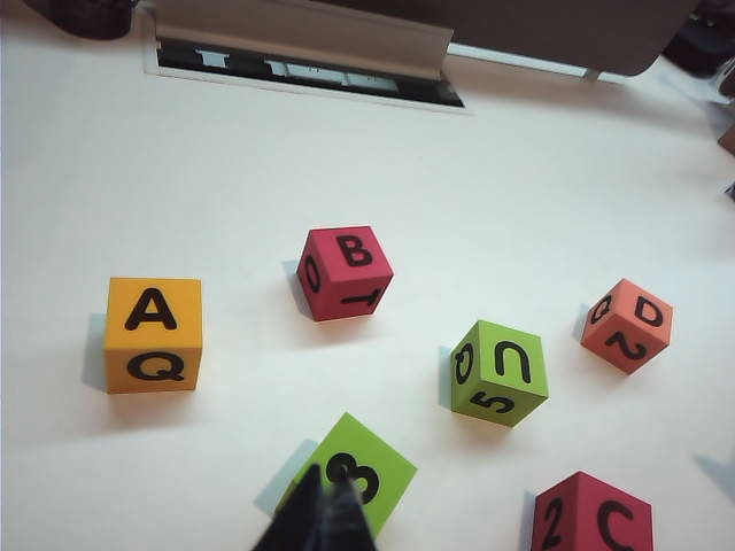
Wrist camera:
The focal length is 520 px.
How far am I from the cube at column 498, row 373, measured at the fingertips, in m? -> Roughly 0.277 meters
Check whether the block at column 154, row 315 sits less than 0.5 meters away from the jaw tips. (Y/N) -> Y
